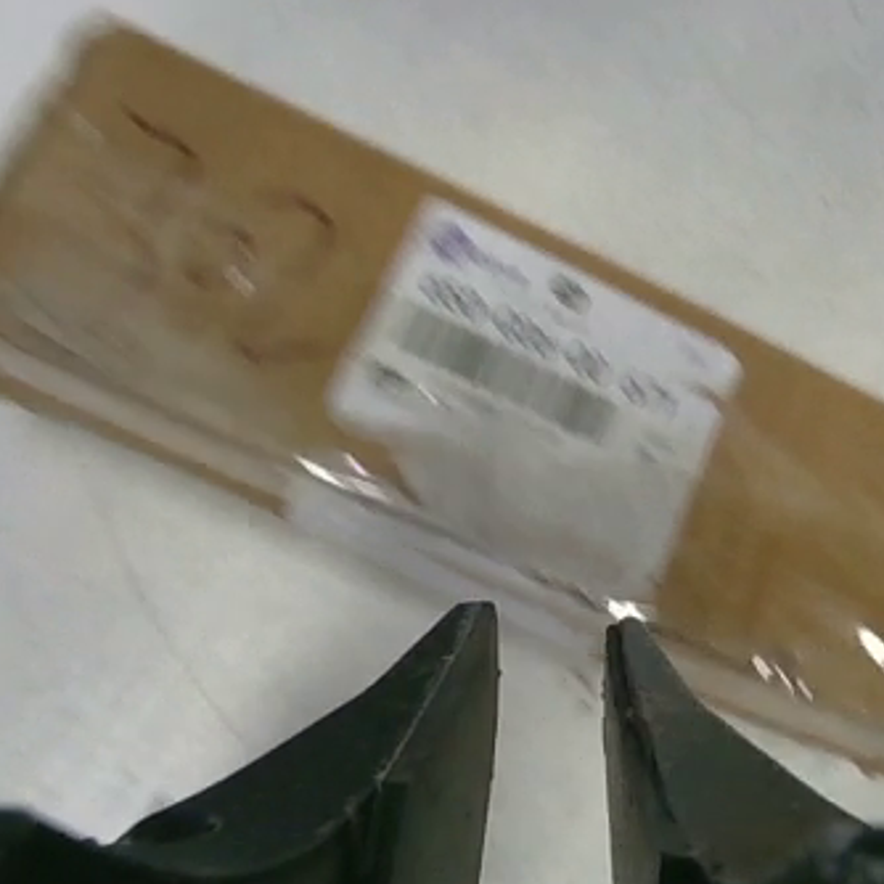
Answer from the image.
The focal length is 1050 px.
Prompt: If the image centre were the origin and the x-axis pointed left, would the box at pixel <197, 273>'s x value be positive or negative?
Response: positive

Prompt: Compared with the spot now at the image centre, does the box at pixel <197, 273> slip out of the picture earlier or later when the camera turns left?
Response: later

